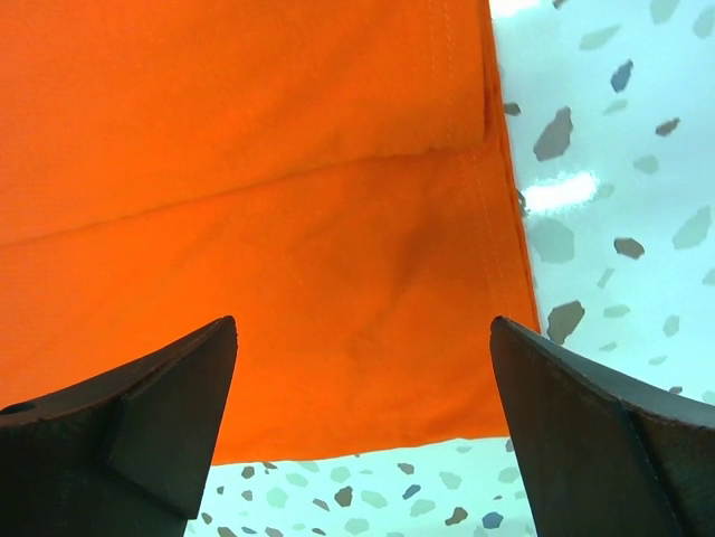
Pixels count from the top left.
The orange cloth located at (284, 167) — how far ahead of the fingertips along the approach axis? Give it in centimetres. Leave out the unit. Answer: 8.8
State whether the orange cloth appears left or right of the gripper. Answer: left
